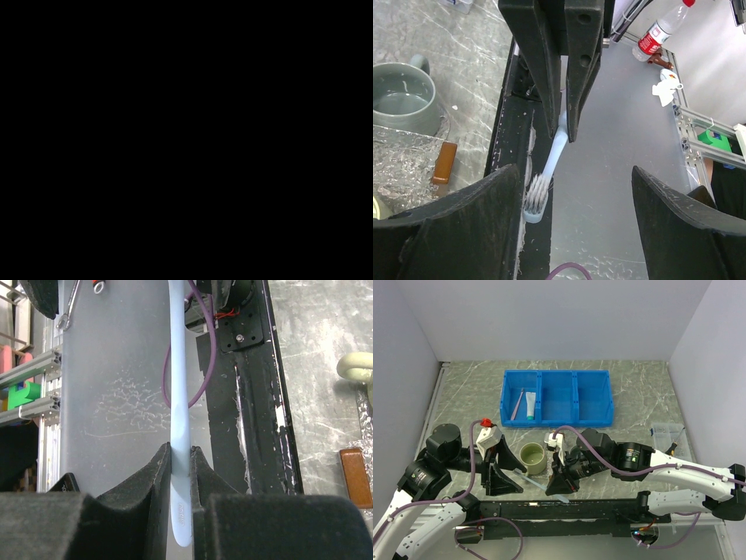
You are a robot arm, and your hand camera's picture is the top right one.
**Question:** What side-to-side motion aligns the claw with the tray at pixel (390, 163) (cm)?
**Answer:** 28.1 left

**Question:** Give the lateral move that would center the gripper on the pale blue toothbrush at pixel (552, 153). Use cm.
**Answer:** 1.7 left

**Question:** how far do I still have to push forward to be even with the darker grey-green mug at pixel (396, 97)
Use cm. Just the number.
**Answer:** 22.9

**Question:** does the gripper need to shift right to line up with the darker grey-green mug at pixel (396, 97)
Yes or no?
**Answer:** no

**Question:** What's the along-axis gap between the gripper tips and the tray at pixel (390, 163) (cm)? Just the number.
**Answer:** 12.3

